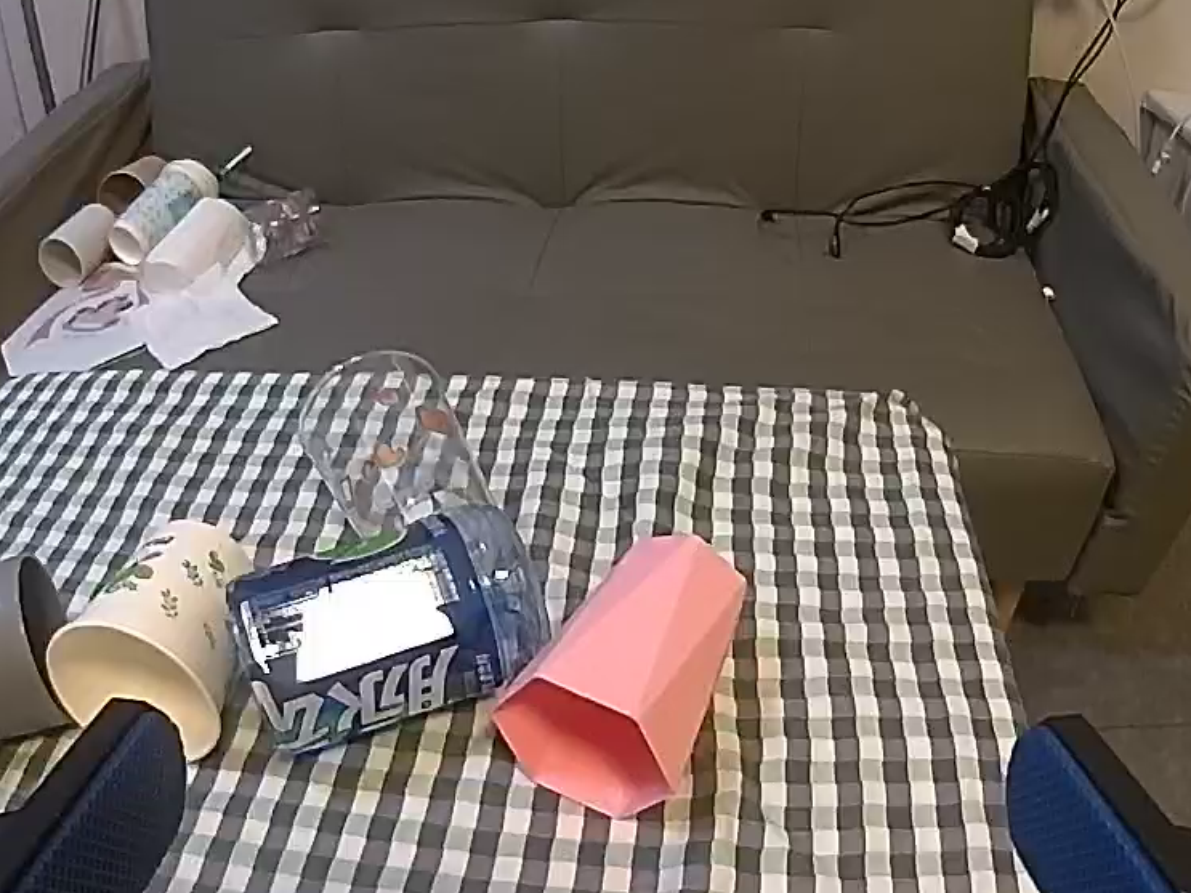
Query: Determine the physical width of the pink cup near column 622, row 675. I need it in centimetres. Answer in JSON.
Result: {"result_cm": 5.9}
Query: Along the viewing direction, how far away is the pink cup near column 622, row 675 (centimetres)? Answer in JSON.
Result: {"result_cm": 31.1}
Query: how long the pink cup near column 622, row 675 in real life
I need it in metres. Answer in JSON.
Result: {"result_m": 0.106}
